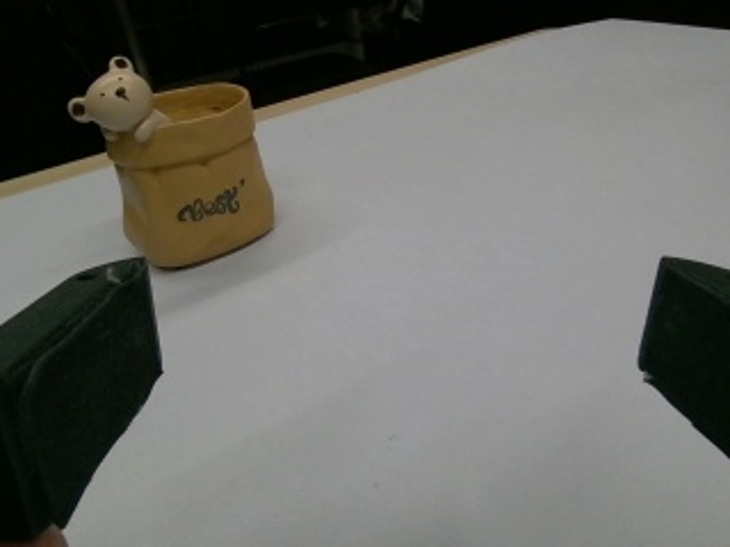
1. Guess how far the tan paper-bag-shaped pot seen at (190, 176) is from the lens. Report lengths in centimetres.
I'd estimate 24.4 centimetres.
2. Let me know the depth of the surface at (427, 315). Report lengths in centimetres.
Close to 22.3 centimetres.
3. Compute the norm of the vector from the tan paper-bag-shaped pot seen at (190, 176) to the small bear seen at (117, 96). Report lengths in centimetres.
That's roughly 4.7 centimetres.
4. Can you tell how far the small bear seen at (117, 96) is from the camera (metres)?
0.212 metres from the camera.
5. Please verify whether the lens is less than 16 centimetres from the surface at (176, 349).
Nope.
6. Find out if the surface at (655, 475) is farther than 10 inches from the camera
Nope.
